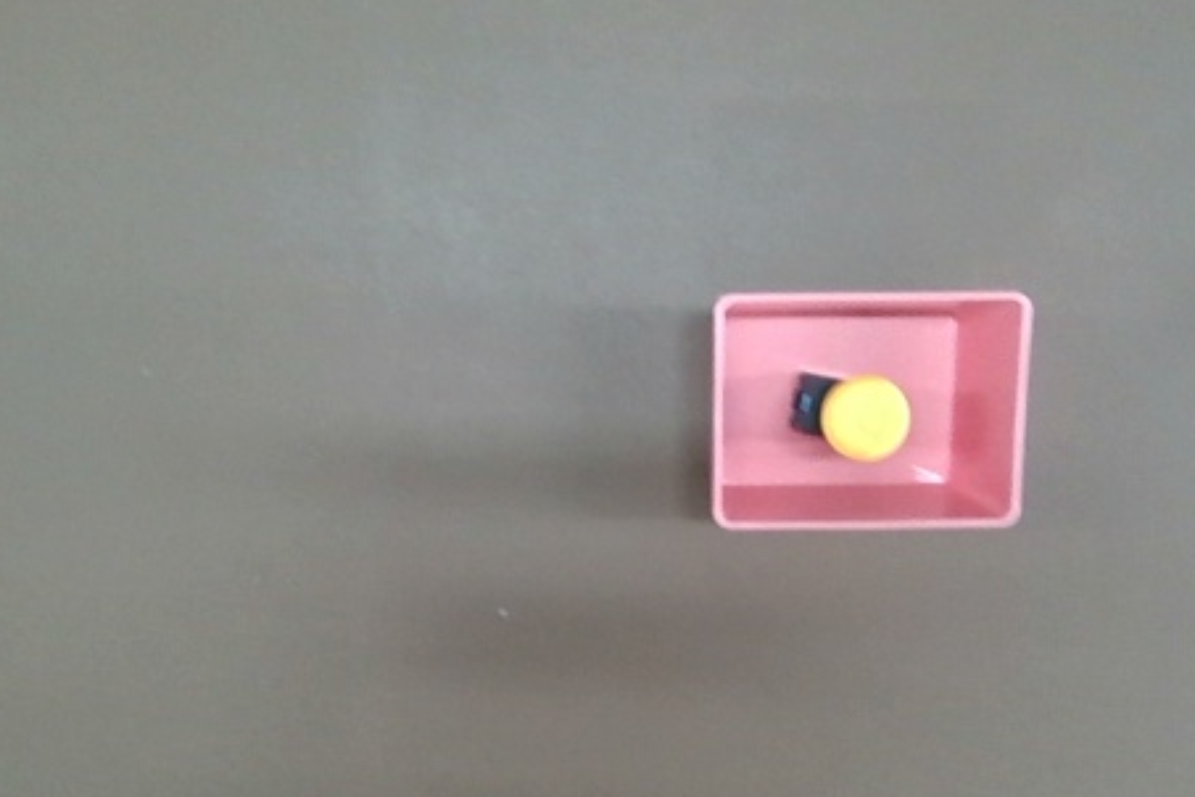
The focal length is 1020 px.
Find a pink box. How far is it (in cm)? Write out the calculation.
Position in the image: (958, 347)
Endpoints: (716, 410), (1024, 410)
Apparent size = 1024 - 716 = 308 px
Real size ≈ 15.0 cm
Depth = focal length * real size / apparent size = 1020 * 15.0 / 308 = 49.7 cm
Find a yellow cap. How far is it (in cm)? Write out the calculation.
Position in the image: (863, 413)
Endpoints: (821, 418), (908, 418)
Apparent size = 908 - 821 = 87 px
Real size ≈ 3.9 cm
Depth = focal length * real size / apparent size = 1020 * 3.9 / 87 = 45.7 cm
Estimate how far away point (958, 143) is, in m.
0.517
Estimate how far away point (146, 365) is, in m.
0.538
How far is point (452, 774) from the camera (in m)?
0.575
